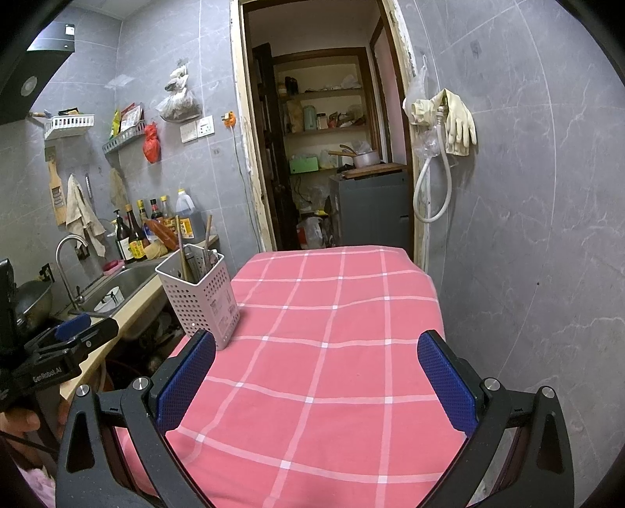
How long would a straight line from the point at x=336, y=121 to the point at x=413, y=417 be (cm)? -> 229.0
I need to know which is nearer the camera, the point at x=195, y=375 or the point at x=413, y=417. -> point at x=195, y=375
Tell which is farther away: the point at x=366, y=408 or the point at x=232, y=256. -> point at x=232, y=256
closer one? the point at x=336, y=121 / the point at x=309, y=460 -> point at x=309, y=460
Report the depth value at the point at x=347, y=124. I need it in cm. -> 193.9
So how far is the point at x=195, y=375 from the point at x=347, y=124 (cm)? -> 230.8
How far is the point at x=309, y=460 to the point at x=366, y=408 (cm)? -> 9.6
